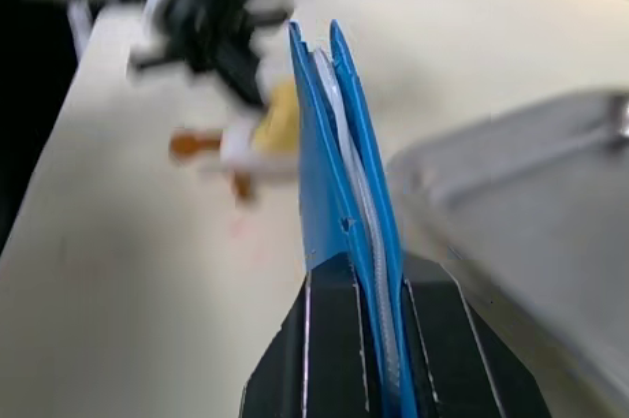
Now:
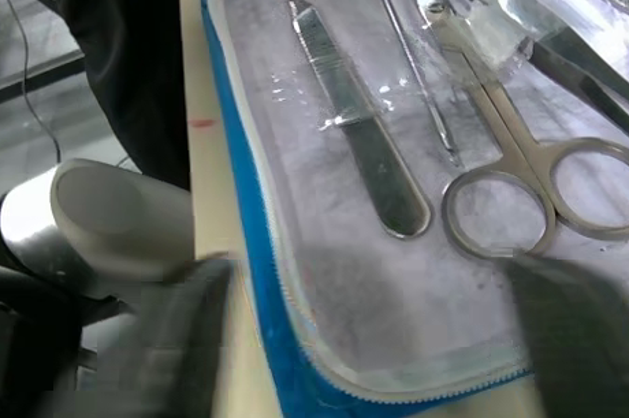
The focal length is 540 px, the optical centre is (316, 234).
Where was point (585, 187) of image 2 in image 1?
out of view
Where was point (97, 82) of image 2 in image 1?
out of view
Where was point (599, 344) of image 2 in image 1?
on the gripper
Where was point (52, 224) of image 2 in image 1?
out of view
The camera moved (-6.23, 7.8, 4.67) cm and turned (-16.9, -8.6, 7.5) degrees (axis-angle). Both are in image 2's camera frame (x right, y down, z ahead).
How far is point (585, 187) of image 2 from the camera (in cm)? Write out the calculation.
In image 1: out of view, so can't triangulate
Depth: about 12.2 cm
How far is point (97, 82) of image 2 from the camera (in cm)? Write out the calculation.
In image 1: out of view, so can't triangulate
Depth: about 72.9 cm
